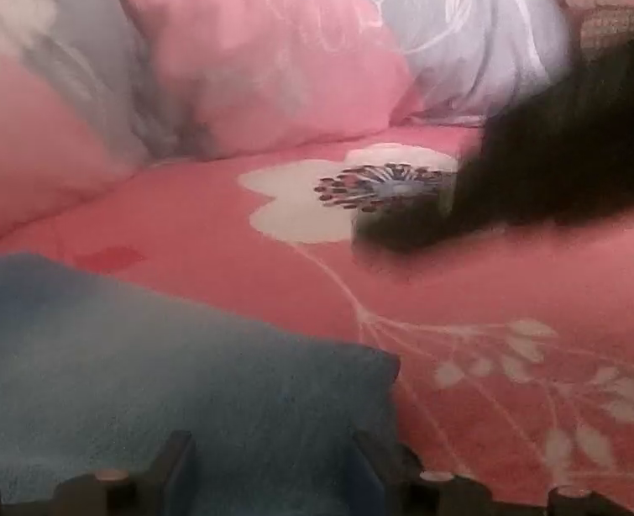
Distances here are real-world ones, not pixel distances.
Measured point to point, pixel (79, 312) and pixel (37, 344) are 3 centimeters apart.
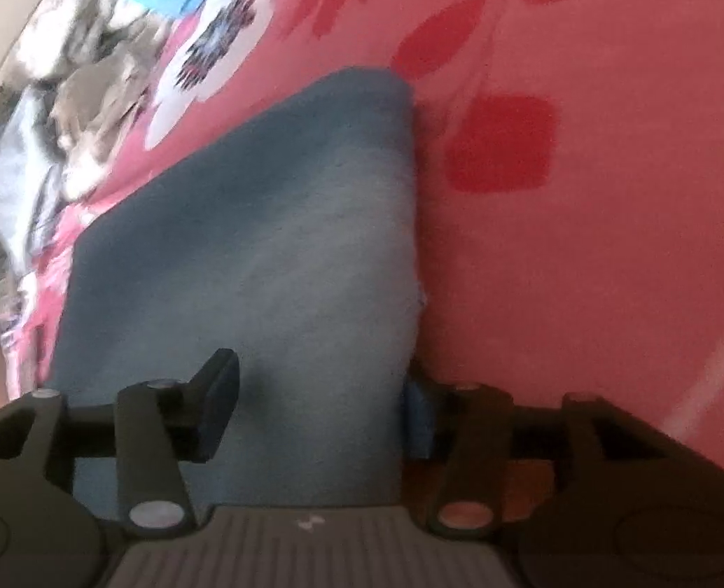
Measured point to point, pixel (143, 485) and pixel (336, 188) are 11 centimeters apart.
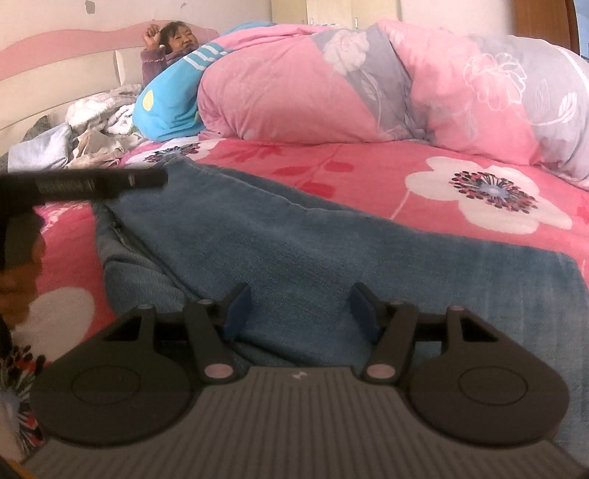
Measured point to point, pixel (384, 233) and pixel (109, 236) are 22 centimeters apart.
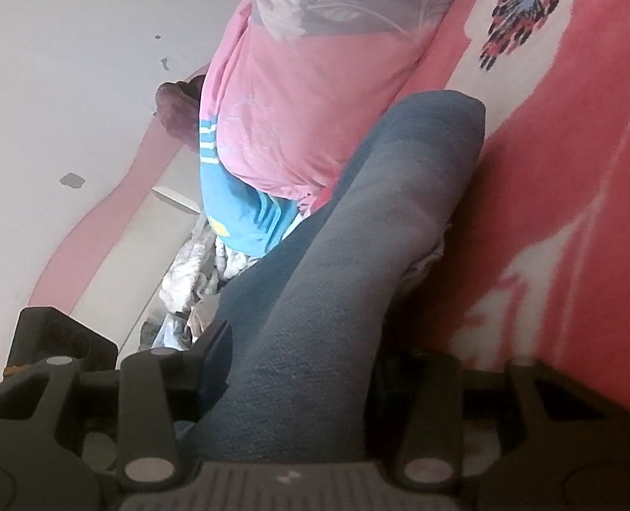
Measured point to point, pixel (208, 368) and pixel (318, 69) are 49 centimeters apart.
